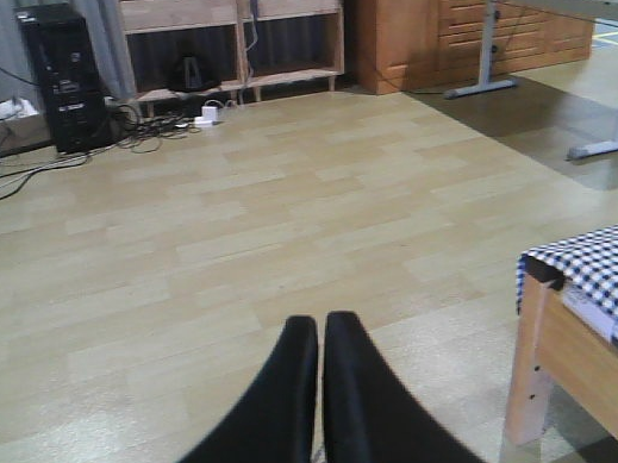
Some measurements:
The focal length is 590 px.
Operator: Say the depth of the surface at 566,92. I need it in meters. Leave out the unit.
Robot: 3.23
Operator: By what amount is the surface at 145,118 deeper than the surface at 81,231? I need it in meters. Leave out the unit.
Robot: 1.03
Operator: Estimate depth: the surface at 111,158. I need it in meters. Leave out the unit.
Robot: 2.65
